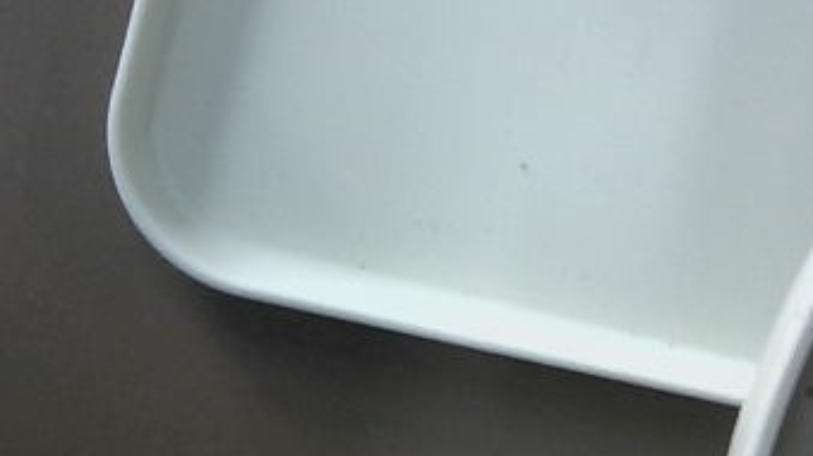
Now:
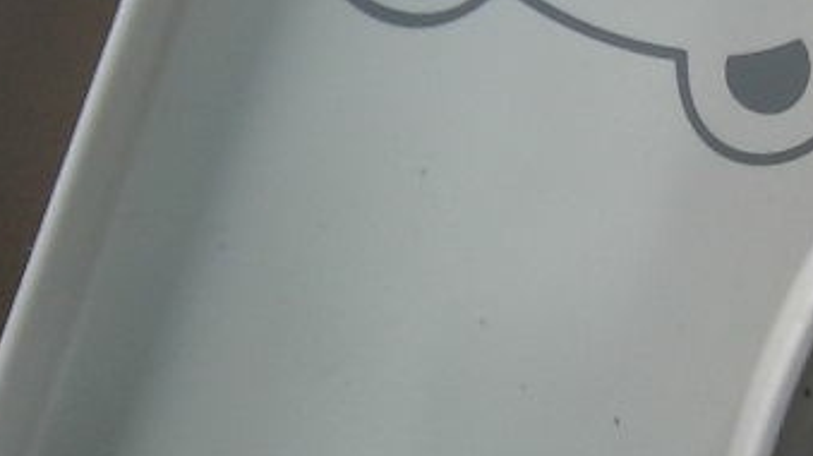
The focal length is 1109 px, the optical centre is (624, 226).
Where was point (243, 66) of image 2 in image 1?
out of view
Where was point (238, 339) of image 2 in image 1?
out of view
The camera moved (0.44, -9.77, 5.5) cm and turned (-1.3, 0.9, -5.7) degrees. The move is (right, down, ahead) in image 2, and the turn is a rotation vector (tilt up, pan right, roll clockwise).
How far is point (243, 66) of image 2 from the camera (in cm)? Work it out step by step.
In image 1: out of view, so can't triangulate
Depth by eye ≈ 18.1 cm
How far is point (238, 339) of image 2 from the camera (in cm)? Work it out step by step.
In image 1: out of view, so can't triangulate
Depth by eye ≈ 18.8 cm
